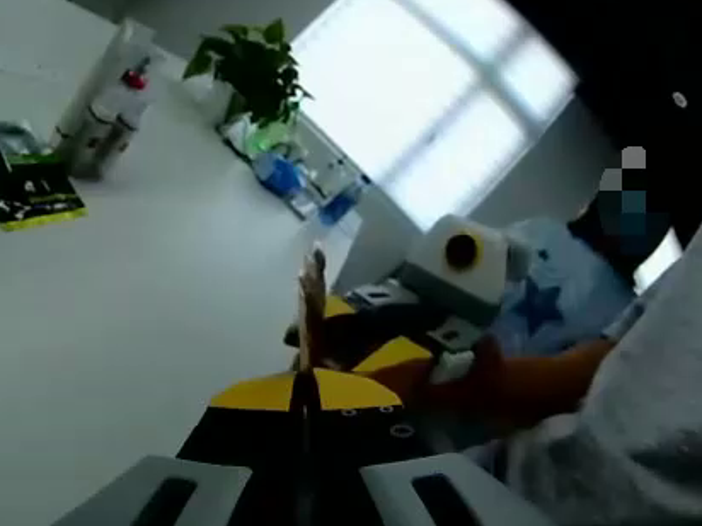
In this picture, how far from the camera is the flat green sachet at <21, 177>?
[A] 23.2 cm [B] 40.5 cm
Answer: [A] 23.2 cm
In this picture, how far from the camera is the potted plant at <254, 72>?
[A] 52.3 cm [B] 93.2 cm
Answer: [B] 93.2 cm
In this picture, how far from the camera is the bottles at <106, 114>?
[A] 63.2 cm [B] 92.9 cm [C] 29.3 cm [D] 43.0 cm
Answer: [C] 29.3 cm
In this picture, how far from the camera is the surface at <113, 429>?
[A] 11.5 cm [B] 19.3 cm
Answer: [B] 19.3 cm
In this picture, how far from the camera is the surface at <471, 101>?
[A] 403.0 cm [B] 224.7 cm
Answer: [B] 224.7 cm
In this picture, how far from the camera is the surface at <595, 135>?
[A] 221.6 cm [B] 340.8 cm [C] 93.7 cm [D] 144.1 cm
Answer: [A] 221.6 cm
